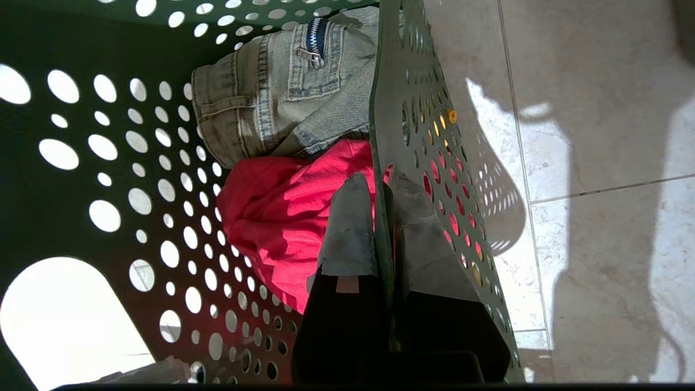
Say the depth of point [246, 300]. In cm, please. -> 27.0 cm
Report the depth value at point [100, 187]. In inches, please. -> 7.5 in
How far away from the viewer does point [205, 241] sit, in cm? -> 25.0 cm
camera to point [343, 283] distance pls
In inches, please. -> 3.3 in
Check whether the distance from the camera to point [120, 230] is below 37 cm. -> yes
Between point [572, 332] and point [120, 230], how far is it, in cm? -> 53.1 cm
